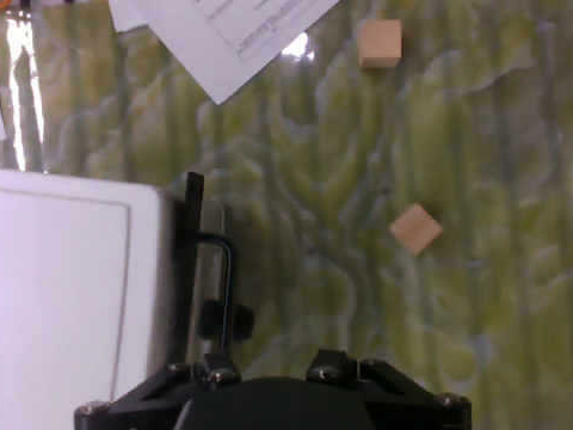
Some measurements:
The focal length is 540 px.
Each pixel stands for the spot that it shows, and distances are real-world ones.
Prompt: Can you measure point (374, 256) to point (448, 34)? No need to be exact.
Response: Looks like 0.20 m.

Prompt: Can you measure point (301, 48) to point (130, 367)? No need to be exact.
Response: Looks like 0.31 m.

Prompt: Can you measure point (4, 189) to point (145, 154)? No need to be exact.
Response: Looks like 0.21 m.

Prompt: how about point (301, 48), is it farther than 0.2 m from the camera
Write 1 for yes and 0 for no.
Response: 1

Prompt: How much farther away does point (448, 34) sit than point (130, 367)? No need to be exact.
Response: That's about 0.20 m.

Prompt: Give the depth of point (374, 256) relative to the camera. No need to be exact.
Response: Somewhere near 0.45 m.

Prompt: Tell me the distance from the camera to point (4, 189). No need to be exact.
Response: Roughly 0.26 m.

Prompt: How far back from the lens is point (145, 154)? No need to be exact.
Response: Approximately 0.46 m.

